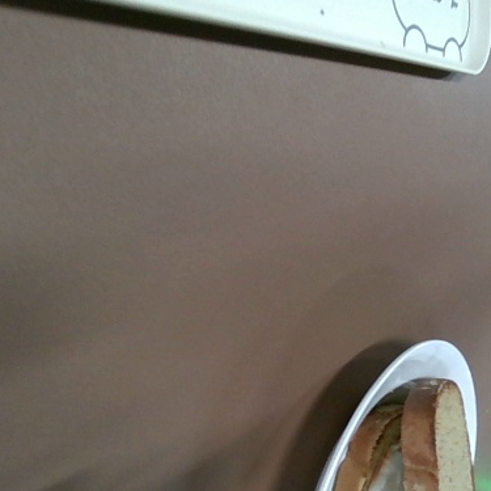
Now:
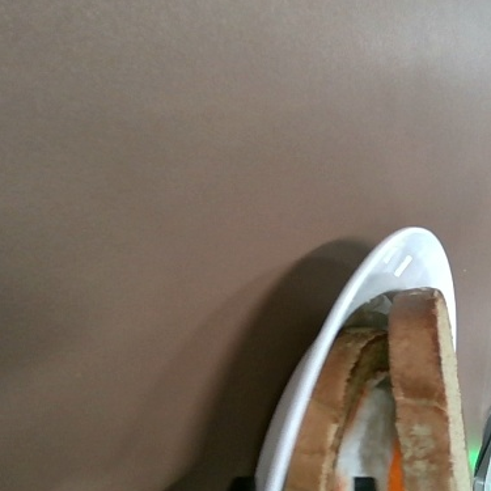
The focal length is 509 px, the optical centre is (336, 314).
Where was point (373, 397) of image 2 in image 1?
[393, 459]
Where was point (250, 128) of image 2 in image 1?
[318, 300]
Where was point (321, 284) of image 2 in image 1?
[365, 378]
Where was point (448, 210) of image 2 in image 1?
[477, 293]
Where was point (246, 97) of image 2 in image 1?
[316, 283]
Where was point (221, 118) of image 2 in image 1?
[302, 301]
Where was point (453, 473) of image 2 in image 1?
out of view
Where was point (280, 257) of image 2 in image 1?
[337, 368]
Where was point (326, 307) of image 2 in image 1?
[369, 392]
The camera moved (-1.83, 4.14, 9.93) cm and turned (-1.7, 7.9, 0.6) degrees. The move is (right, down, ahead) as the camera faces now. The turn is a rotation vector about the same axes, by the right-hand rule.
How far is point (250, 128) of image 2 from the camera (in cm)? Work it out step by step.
Match in image 1: (318, 300)
Lens distortion: small
Without the rotation = (318, 300) rotated by (1.7, -7.9, -0.6) degrees = (247, 285)
Shift in y = 285 - 128 = 157 px
Pixels from centre = 285 - 314 = -29 px
Depth = (focal length * move down - pixels from centre * move ahead) / shift = (509 * 4.14 - (-29) * 9.93) / 157 = (2107.26 - (-287.97)) / 157 = 2395.23 / 157 = 15.3 cm
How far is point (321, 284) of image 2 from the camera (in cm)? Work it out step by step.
Match in image 1: (365, 378)
Lens distortion: small
Without the rotation = (365, 378) rotated by (1.7, -7.9, -0.6) degrees = (295, 363)
Shift in y = 363 - 284 = 79 px
Pixels from centre = 363 - 314 = 49 px
Depth = (focal length * move down - pixels from centre * move ahead) / shift = (509 * 4.14 - 49 * 9.93) / 79 = (2107.26 - 486.57) / 79 = 1620.69 / 79 = 20.5 cm
